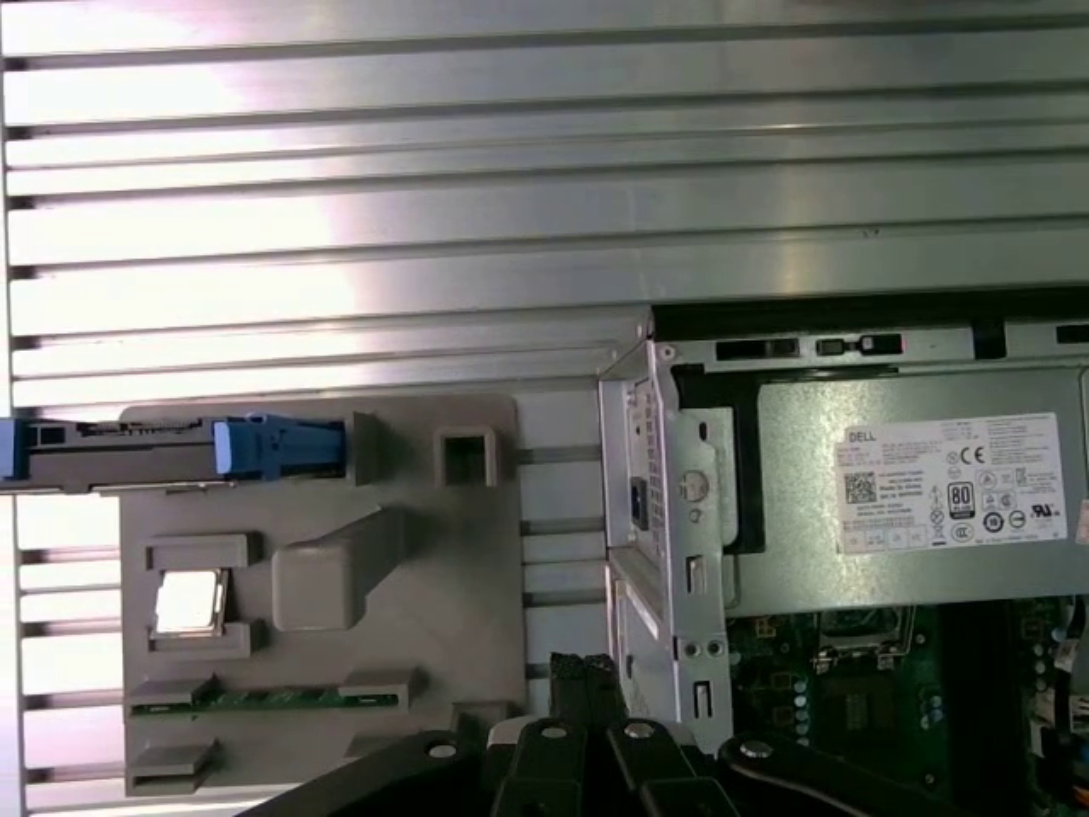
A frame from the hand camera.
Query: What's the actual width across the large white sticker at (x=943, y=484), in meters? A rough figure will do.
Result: about 0.04m
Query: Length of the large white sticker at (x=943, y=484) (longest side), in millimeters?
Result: about 77mm
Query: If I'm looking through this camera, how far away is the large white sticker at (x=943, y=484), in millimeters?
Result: about 221mm
